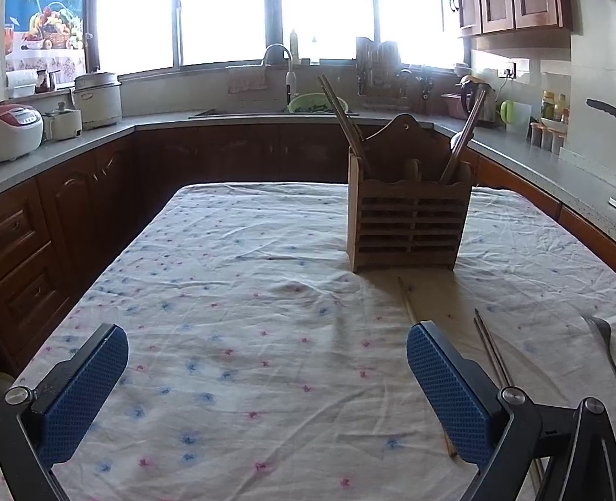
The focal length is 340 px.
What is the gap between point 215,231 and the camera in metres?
0.50

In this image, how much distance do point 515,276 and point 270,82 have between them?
1.81 metres

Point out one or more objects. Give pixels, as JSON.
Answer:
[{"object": "metal fork", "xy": [611, 367]}]

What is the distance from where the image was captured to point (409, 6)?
68.99 inches

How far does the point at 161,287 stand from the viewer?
0.37 m

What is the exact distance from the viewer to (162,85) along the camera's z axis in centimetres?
183.5

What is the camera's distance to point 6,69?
1041 millimetres

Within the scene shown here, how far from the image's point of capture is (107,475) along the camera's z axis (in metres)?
0.17

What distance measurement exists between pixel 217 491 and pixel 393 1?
2449 millimetres

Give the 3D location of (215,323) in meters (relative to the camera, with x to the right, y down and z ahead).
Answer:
(-0.090, 0.073, 0.323)

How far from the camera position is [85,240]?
112.0 centimetres

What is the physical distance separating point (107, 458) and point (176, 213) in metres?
0.46

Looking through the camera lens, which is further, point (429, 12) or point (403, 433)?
point (429, 12)

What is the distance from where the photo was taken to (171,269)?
0.41 meters

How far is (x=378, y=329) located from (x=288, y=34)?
192.8 centimetres

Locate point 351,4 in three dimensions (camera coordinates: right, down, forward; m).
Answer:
(0.334, -1.566, 1.766)

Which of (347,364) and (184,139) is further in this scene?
(184,139)

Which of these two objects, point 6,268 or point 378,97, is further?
point 378,97
